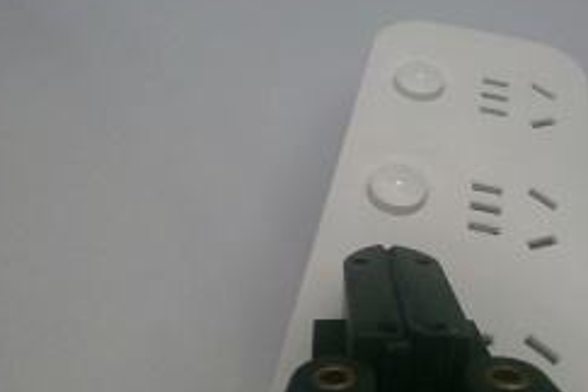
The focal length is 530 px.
What's the straight distance from the round switch button at <398, 185> over to the white power strip at <465, 182>? Use centimetres. Round it.
About 2 cm.
Does the round switch button at <398, 185> fit in 3 cm of space side to side? Write 1 for yes and 0 for no.
1
Estimate how far from the lens the round switch button at <398, 185> is. Use centimetres. Round it.
About 13 cm.
Estimate the camera's range to the white power strip at <465, 182>. Use centimetres. Round it.
About 14 cm.
